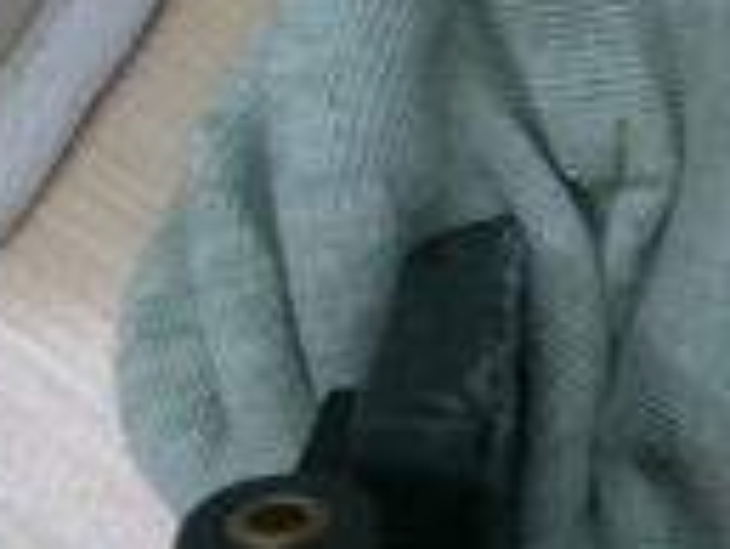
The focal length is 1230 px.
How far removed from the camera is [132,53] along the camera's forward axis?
5.53 inches

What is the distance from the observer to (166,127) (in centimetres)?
13.8

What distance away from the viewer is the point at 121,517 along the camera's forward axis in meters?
0.134

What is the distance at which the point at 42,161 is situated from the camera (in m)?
0.138

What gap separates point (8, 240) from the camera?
142 mm

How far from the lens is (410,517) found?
73 mm
